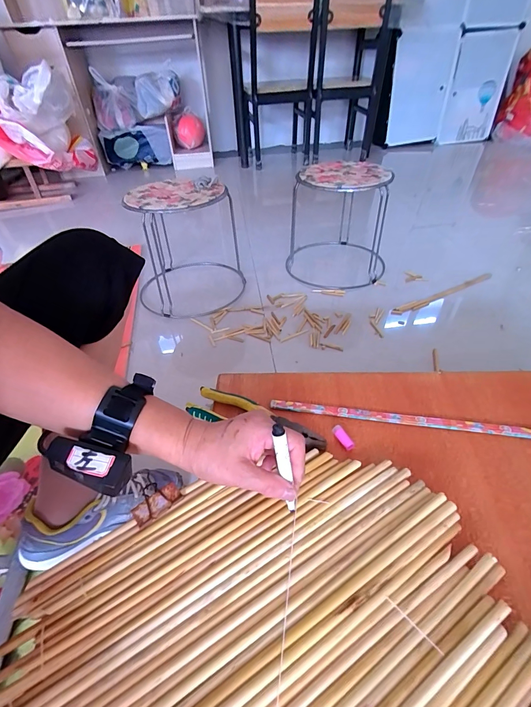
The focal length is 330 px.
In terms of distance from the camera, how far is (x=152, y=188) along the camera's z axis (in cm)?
100.0

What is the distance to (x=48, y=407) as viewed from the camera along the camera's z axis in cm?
30.0

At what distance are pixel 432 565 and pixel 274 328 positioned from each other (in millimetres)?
734

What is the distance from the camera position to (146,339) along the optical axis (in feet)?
3.267

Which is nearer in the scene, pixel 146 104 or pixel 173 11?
pixel 173 11

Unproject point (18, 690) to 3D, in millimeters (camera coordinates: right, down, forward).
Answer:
(-190, 260, 257)

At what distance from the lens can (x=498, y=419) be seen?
43.1 centimetres

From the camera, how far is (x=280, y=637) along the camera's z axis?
0.270 metres

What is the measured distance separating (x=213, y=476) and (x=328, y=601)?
5.62 inches

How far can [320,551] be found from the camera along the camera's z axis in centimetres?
31.5

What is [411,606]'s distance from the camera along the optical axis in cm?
28.1

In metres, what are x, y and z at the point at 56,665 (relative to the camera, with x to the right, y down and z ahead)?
(-0.167, 0.249, 0.266)

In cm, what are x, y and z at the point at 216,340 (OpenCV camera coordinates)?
(-13.8, -3.7, 94.3)

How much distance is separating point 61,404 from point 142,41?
276.0 cm

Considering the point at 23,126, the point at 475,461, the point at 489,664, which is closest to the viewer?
the point at 489,664

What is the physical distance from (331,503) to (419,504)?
8.9 cm

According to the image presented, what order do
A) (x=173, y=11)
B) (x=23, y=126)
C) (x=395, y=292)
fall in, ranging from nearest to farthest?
(x=395, y=292) → (x=23, y=126) → (x=173, y=11)

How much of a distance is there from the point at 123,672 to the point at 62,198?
2364 millimetres

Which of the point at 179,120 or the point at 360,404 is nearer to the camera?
the point at 360,404

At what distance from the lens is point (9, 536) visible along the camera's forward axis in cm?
57.0

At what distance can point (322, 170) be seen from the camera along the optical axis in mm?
1095

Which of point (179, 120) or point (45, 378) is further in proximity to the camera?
point (179, 120)

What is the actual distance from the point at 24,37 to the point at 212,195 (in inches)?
77.07
